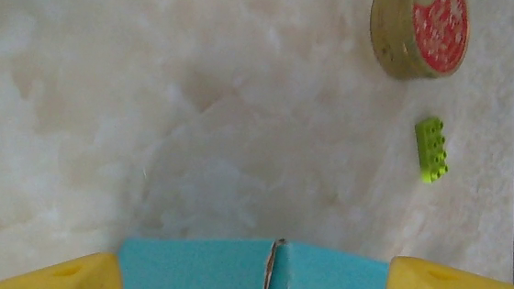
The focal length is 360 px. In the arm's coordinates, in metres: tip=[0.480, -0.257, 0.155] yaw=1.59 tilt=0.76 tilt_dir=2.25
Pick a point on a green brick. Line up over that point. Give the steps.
Green brick: pixel (431, 149)
Where the gripper would land: (108, 199)
Error right in the image ≈ 0.308 m
Error up in the image ≈ 0.023 m
Image right, in the arm's axes = (cos(yaw), sin(yaw)) = (cos(1.59), sin(1.59)) = (-0.019, 1.000)
Image up, in the arm's axes = (-sin(yaw), cos(yaw)) = (-1.000, -0.019)
Move = error right × image right + error up × image up = 0.308 × (-0.019, 1.000) + 0.023 × (-1.000, -0.019) = (-0.029, 0.308) m
Goal = tip + move = (0.480, -0.257) + (-0.029, 0.308) = (0.451, 0.051) m
Distance to move = √((-0.029)² + 0.308²) = 0.309 m
Lined up before moving (within 0.02 m)? 0.309 ≥ 0.02, so no
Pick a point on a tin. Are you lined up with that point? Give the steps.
Tin: pixel (421, 21)
Where the gripper would land: (108, 199)
Error right in the image ≈ 0.234 m
Error up in the image ≈ 0.131 m
Image right, in the arm's axes = (cos(yaw), sin(yaw)) = (cos(1.59), sin(1.59)) = (-0.019, 1.000)
Image up, in the arm's axes = (-sin(yaw), cos(yaw)) = (-1.000, -0.019)
Move = error right × image right + error up × image up = 0.234 × (-0.019, 1.000) + 0.131 × (-1.000, -0.019) = (-0.135, 0.232) m
Goal = tip + move = (0.480, -0.257) + (-0.135, 0.232) = (0.345, -0.025) m
Distance to move = √((-0.135)² + 0.232²) = 0.268 m
Lined up (within 0.02 m)? 0.268 ≥ 0.02, so no
